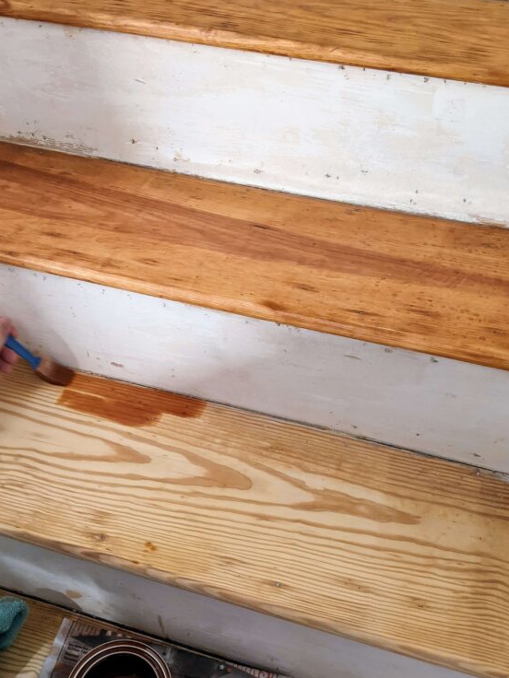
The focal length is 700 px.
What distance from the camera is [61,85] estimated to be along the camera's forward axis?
95 centimetres

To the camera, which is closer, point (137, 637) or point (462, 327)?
point (462, 327)

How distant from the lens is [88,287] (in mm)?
844

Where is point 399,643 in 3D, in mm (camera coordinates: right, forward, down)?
(149, 719, 314)

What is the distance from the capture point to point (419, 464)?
0.86 m

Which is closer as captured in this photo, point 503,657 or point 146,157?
point 503,657

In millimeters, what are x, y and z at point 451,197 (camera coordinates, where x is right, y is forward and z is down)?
(252, 895, -181)

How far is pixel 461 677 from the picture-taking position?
80 centimetres

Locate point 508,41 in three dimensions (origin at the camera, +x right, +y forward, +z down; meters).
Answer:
(0.31, 0.87, -0.37)

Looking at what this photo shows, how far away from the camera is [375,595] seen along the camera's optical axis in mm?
753

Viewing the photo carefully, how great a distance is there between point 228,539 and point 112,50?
631mm

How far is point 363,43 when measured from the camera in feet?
2.74

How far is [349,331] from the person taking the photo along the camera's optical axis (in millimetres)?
755

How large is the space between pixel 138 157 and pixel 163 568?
0.56m

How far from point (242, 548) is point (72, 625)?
1.19 feet

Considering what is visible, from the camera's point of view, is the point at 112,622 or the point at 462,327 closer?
the point at 462,327

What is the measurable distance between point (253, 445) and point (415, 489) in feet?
0.67

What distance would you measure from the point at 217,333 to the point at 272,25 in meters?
0.40

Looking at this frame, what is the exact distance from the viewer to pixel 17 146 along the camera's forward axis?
1.02 meters

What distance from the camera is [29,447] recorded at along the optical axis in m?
0.88

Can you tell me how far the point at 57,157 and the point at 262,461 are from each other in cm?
52
